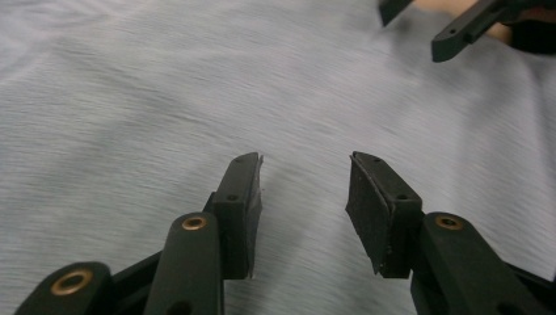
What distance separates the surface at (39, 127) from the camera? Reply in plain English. I'd estimate 0.138 m.
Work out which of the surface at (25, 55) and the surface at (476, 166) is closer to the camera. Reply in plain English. That's the surface at (25, 55).
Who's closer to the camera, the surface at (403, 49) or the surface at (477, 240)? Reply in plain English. Looks like the surface at (477, 240).
